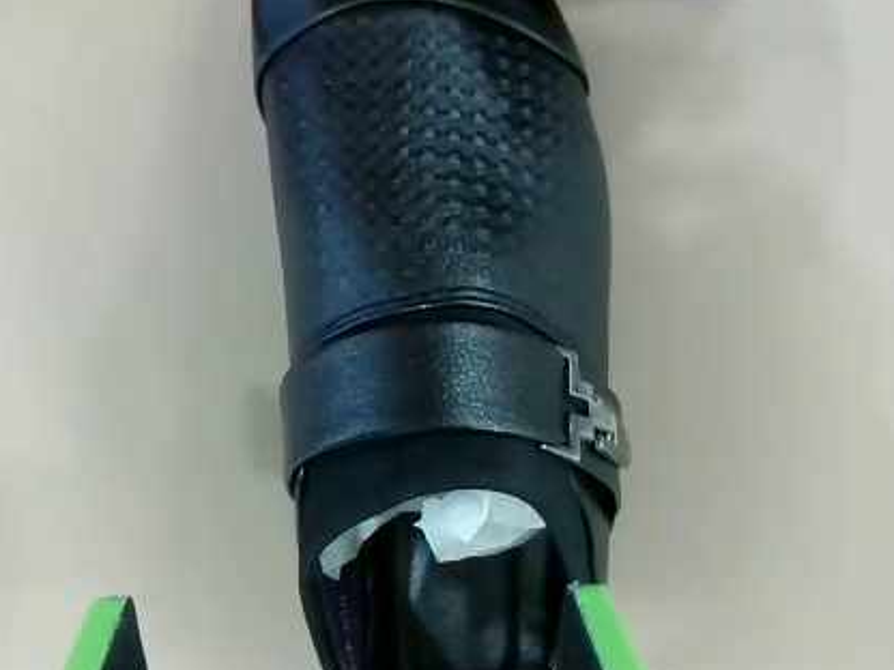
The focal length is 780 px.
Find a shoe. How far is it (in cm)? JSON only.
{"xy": [456, 445], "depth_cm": 15.1}
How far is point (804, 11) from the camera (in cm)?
18.6
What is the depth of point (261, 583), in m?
0.274
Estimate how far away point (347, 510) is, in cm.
15.8
